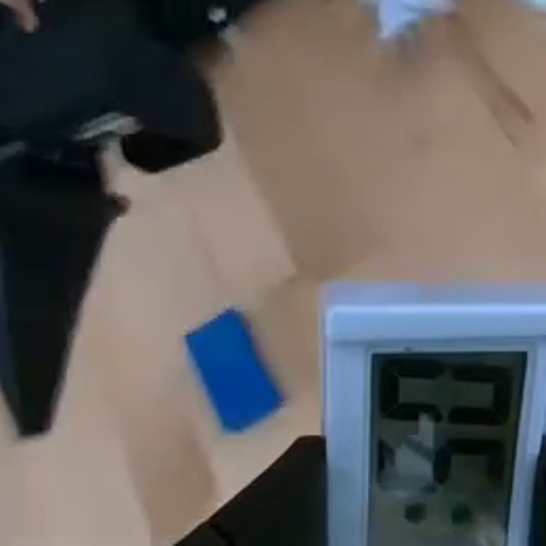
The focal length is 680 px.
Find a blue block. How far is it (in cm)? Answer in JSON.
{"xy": [237, 381], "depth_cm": 36.6}
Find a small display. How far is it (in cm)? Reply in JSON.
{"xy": [446, 396], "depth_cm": 9.5}
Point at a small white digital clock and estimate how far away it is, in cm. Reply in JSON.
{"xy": [442, 352], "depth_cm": 9.3}
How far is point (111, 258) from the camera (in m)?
0.425
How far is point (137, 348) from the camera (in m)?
0.404
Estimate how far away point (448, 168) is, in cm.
38.2
